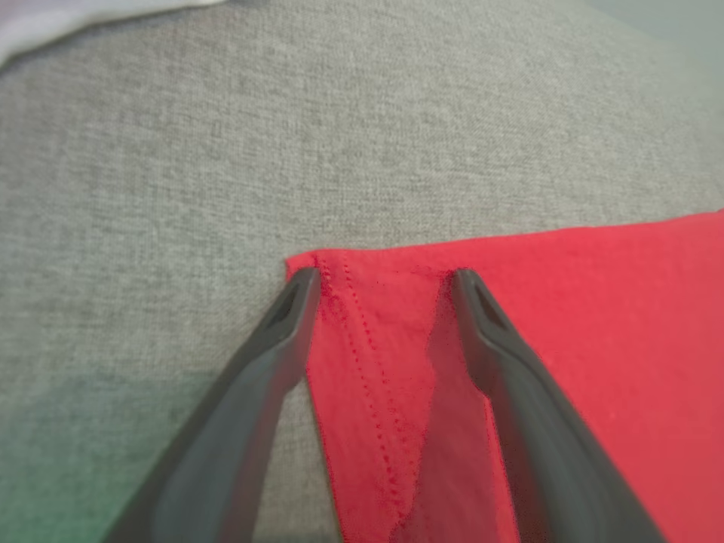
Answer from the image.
Please report the distance between the lens and the spot at (135, 421). [mm] 72
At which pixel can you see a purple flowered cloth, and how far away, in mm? Purple flowered cloth not found.
Range to the spot at (148, 329), in mm? 77
